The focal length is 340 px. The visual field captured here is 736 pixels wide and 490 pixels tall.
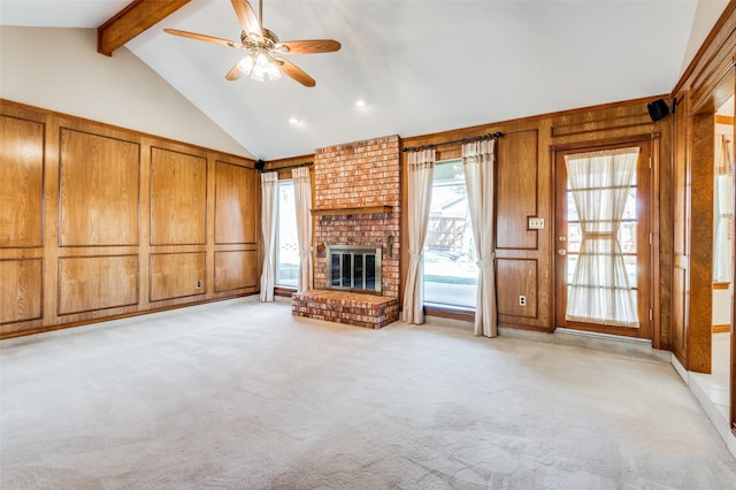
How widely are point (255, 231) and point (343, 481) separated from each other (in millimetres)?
5536

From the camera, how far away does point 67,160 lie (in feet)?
13.8

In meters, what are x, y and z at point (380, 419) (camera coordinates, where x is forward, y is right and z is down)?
(2.27, 0.08, 1.16)

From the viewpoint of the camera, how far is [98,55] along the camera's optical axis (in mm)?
4457

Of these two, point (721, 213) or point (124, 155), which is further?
point (124, 155)

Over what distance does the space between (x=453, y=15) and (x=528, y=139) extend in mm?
1723

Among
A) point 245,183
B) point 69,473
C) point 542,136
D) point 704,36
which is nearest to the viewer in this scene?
point 69,473

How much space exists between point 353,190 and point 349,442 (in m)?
3.98

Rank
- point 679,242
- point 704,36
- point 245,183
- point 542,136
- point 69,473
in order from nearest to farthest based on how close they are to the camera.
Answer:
point 69,473 < point 704,36 < point 679,242 < point 542,136 < point 245,183

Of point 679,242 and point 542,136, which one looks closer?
point 679,242

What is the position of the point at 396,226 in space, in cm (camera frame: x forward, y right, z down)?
(510, 42, -28)

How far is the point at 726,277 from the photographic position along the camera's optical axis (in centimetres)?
375

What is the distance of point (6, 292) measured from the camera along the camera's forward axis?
3.76 m

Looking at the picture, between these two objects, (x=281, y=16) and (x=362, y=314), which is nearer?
(x=281, y=16)

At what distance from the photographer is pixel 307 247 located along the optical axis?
6.05 meters

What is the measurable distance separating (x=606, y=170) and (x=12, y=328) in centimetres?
683

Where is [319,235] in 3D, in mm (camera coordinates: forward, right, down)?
(5887, -844, -169)

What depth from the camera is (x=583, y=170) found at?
3.88 meters

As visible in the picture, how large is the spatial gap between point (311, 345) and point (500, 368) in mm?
1995

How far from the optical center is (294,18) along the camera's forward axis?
367 cm

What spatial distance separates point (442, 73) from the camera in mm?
3844

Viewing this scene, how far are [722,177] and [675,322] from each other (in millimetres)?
1739

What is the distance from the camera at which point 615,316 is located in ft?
12.2
